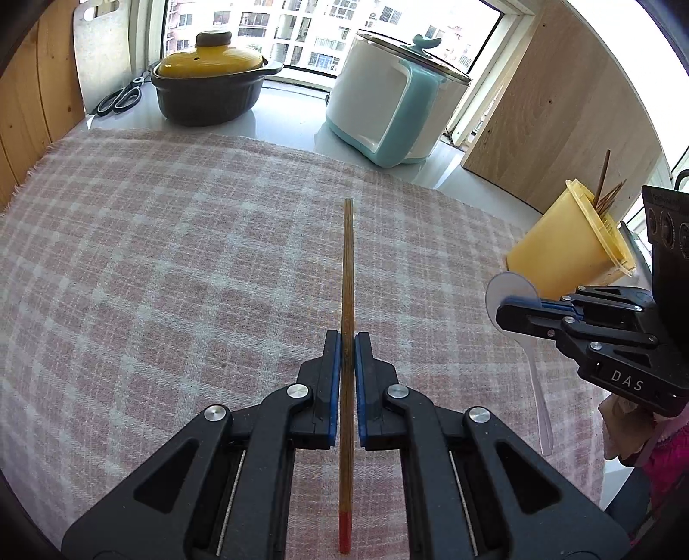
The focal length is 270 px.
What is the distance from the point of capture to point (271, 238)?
0.21m

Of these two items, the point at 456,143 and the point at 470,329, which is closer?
the point at 470,329

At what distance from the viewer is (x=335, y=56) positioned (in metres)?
0.38

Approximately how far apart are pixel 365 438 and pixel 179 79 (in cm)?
34.6

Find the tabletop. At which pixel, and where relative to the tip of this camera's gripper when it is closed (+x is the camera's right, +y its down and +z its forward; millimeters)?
(293, 111), offset (-79, -279, 215)

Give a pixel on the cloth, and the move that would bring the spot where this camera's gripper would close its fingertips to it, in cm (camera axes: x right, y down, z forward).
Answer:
(172,259), offset (-13.3, -4.5, 4.4)

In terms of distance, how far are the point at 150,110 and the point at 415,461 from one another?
48.2 cm

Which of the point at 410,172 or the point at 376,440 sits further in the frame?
the point at 410,172

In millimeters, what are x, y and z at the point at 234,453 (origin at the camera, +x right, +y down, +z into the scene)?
(-34, 56, 63)

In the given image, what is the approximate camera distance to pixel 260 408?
0.07m

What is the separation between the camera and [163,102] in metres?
0.22

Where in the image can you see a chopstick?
(346, 276)

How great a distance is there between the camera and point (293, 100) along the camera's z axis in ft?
1.22

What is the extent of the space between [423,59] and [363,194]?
17.0 centimetres

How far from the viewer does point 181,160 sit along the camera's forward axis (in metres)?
0.23

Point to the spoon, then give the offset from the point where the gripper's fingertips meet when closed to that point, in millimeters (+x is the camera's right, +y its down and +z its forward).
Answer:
[513,288], offset (105, -25, 12)

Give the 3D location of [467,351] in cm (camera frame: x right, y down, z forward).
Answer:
(10.9, 7.1, 21.2)

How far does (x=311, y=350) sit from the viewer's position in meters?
0.18

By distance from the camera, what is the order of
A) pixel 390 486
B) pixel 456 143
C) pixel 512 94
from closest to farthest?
pixel 390 486 → pixel 512 94 → pixel 456 143

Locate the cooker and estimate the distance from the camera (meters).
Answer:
(395, 94), 0.237 meters

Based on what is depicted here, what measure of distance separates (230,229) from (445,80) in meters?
0.27

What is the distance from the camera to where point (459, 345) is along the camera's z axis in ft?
0.70
